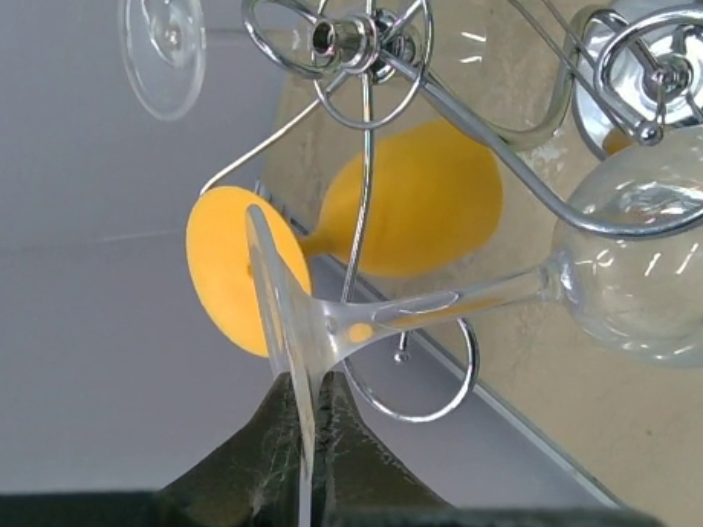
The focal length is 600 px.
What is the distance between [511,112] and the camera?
1.715ft

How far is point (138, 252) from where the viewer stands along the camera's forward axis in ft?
2.306

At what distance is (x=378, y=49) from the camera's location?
0.198 meters

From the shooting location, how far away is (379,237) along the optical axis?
0.970ft

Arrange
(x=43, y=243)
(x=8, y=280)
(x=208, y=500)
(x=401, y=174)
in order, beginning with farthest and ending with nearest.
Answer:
(x=43, y=243)
(x=8, y=280)
(x=401, y=174)
(x=208, y=500)

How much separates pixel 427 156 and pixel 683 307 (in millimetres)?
184

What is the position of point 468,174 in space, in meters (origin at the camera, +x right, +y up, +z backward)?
(0.063, 0.048, -0.325)

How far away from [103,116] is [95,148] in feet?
0.122

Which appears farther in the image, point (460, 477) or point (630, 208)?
point (460, 477)

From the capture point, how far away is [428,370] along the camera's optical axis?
660 millimetres

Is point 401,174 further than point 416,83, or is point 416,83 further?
point 401,174

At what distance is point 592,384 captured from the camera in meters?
0.510

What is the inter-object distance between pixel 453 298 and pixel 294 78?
60.2 centimetres

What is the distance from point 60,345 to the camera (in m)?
0.547

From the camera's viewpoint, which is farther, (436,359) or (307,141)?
(307,141)

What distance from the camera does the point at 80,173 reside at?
641 millimetres

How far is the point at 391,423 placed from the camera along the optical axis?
0.581 m

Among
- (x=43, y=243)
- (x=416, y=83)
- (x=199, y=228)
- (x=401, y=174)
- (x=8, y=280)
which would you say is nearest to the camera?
(x=416, y=83)

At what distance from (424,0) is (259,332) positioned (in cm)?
14.5

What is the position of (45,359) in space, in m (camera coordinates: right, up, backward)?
(-0.276, -0.087, -0.527)

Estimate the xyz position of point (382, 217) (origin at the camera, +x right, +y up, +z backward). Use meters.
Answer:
(0.015, 0.022, -0.295)

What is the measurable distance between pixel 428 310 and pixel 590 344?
1.285 ft

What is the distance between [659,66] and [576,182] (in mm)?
115
